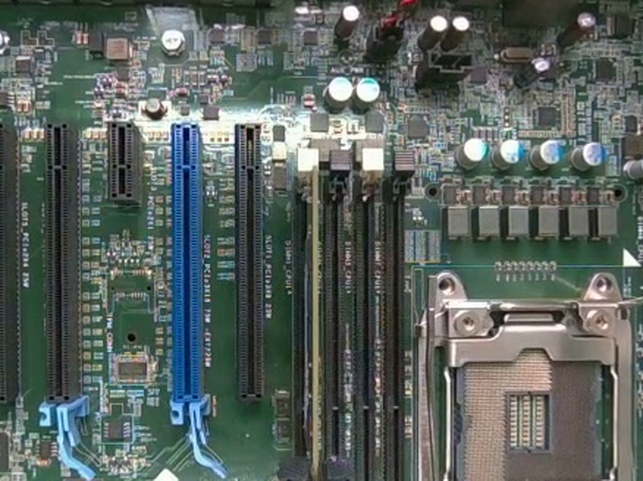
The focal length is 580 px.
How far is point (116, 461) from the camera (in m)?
0.194
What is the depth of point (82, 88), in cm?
19.3
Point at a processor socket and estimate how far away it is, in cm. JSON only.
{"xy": [524, 409], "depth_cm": 19.8}
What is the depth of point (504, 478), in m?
0.197
